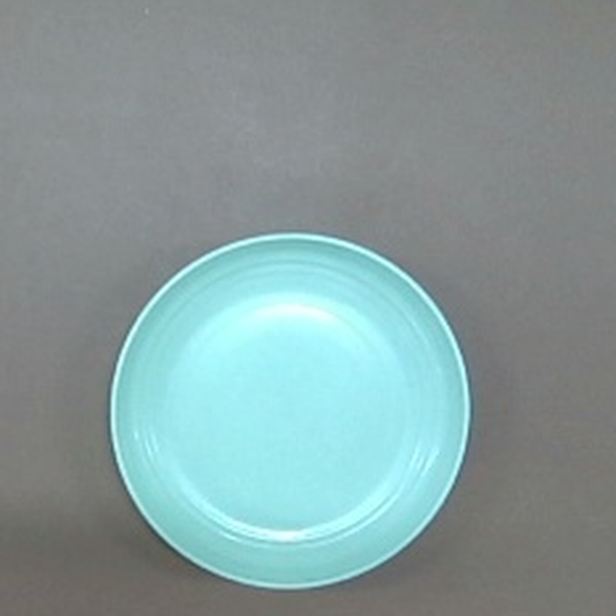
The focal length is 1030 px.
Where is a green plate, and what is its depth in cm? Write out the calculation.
Position in the image: (292, 413)
Opposite edges: (163, 538), (417, 284)
Size in the image = sqrt((417 - 163)^2 + (538 - 284)^2) = 359 px
Real size ≈ 19.8 cm
Depth = focal length * real size / size in the image = 1030 * 19.8 / 359 = 56.8 cm
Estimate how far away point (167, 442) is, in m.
0.582
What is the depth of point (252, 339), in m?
0.580
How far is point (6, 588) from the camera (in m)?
0.604
